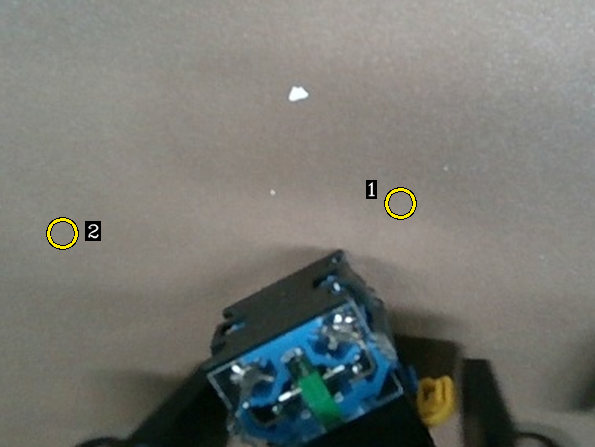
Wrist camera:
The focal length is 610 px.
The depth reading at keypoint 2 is 14.5 centimetres.
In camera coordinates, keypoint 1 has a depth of 14.3 centimetres.
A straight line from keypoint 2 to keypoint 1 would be 7.7 centimetres long.
